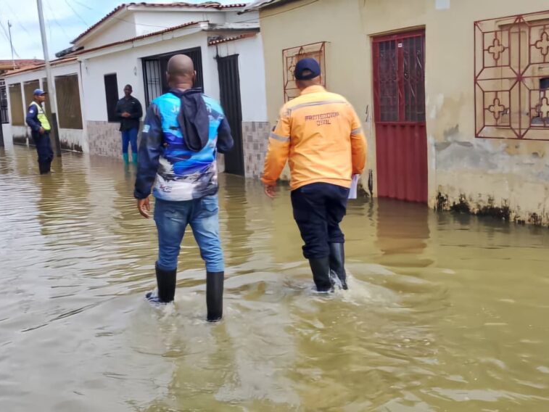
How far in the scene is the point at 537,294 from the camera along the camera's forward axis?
4.69 metres

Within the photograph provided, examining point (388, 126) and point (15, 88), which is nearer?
point (388, 126)

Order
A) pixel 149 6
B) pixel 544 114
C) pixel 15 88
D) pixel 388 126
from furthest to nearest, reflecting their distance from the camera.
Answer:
pixel 15 88, pixel 149 6, pixel 388 126, pixel 544 114

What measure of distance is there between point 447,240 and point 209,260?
2.96 m

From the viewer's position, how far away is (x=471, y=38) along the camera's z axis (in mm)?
7272

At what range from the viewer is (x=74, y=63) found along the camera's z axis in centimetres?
2071

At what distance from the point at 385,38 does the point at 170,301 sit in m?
5.36

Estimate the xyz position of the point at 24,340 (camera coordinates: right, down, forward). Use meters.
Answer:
(-1.55, 0.83, 4.32)

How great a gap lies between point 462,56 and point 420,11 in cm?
88

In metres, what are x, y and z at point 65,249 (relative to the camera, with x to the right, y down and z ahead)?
(-2.09, 0.44, 6.96)

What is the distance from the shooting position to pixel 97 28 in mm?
22406

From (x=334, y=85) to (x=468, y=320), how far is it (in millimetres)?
6001

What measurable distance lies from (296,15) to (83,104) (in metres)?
11.9

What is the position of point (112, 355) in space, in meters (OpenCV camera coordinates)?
(-0.93, 0.86, 4.01)

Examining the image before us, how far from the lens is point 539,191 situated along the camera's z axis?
21.9 ft

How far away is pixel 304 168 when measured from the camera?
15.2ft

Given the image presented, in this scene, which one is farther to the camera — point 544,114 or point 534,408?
point 544,114

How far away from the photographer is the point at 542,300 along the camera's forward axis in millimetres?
4556

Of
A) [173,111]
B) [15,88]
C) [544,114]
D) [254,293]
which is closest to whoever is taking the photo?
[173,111]

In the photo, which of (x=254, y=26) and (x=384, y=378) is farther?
(x=254, y=26)

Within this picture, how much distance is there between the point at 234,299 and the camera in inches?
195

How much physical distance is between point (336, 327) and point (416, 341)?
0.54m

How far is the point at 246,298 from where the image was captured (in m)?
4.99
